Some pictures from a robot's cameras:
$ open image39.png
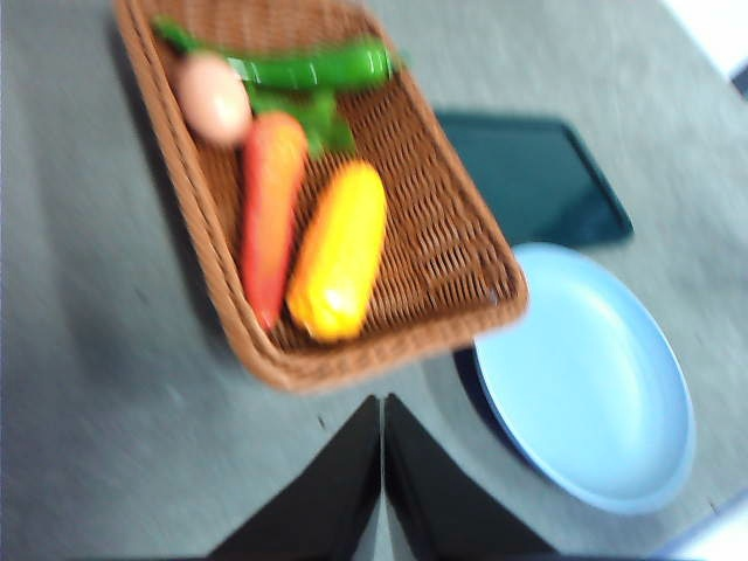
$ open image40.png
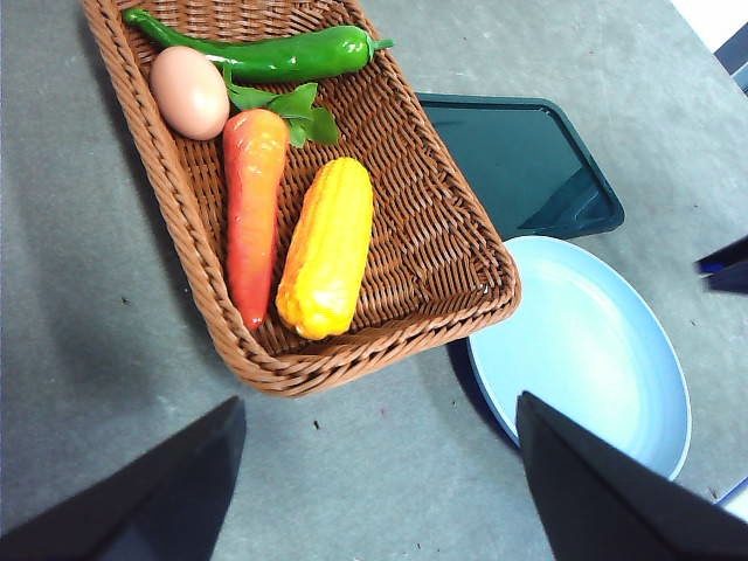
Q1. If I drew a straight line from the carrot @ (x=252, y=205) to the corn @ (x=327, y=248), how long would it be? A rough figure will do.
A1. 53mm

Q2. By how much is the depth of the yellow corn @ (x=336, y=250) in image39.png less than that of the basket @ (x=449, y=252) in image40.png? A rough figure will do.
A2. 59mm

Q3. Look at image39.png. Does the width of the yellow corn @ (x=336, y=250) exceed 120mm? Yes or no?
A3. No

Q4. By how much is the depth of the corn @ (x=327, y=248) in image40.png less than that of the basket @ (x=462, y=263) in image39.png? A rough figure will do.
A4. 73mm

